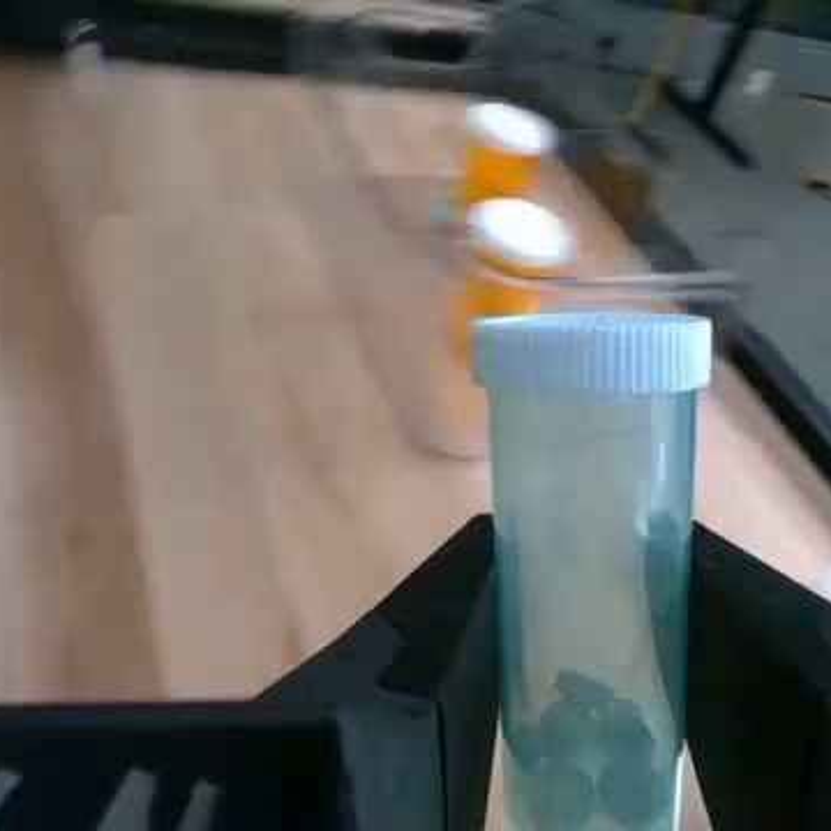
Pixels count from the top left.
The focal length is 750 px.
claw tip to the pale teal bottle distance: 35 millimeters.
